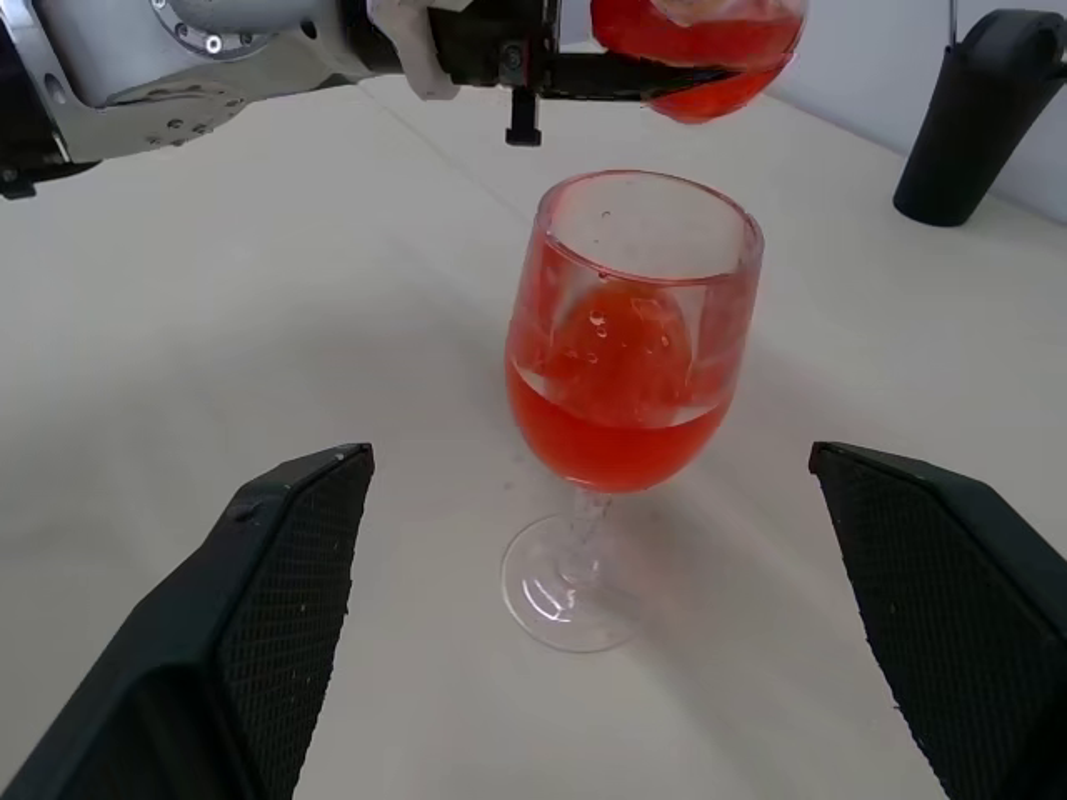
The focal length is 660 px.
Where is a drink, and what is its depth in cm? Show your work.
Pixel: (616, 437)
Edges: (507, 389), (712, 434)
Span in pixels = sqrt((712 - 507)^2 + (434 - 389)^2) = 210 px
True span: about 5.9 cm
Distance = focal length * true span / span in pixels = 660 * 5.9 / 210 = 18.5 cm
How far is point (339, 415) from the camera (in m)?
0.34
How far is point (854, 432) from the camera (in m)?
0.35
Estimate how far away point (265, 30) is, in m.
0.21
